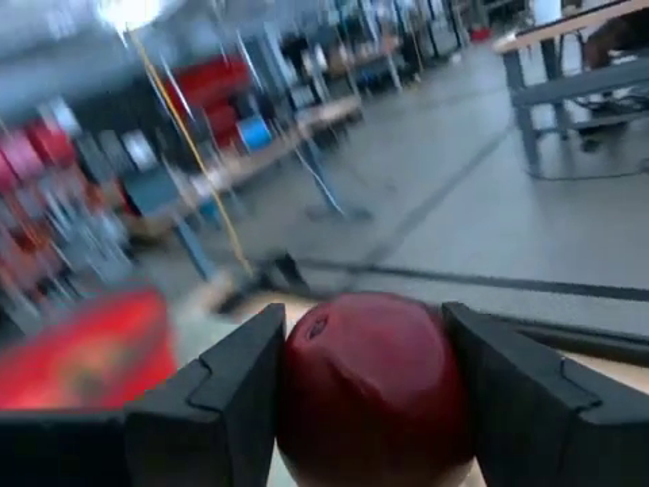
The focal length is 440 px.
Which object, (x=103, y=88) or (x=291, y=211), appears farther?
(x=103, y=88)

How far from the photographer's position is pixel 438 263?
2.359m

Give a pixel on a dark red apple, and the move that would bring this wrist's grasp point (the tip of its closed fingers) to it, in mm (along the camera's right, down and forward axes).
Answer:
[372, 372], offset (0, 5, -27)

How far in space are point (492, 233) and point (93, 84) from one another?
13.676ft

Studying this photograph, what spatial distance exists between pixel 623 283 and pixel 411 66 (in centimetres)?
507.8

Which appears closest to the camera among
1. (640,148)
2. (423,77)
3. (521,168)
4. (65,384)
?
(65,384)

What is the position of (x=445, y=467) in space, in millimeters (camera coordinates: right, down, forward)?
(22, 41, 80)

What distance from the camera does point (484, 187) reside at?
116.10 inches

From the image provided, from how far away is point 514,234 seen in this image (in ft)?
7.567

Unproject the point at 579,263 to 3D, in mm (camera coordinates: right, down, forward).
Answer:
(1125, 87, 1923)

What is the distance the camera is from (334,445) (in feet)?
0.264

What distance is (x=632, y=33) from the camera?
2230 mm

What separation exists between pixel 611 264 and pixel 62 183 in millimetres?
2439

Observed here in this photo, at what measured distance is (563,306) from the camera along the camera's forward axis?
1.738 metres

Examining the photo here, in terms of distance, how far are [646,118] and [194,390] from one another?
3524 millimetres

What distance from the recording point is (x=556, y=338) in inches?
16.84

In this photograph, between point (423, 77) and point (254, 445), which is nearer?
point (254, 445)

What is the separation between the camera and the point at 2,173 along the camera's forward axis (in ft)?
5.885
